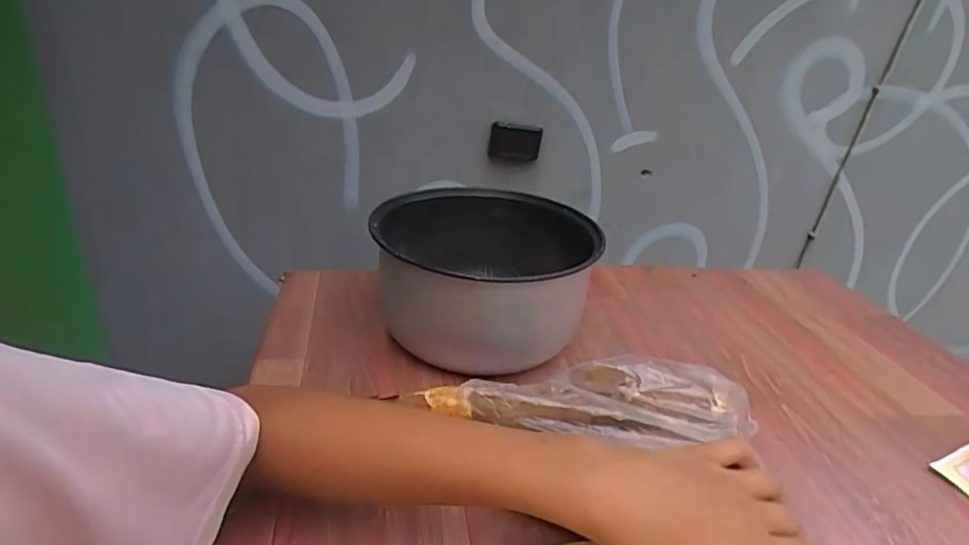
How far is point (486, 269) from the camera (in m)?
0.523
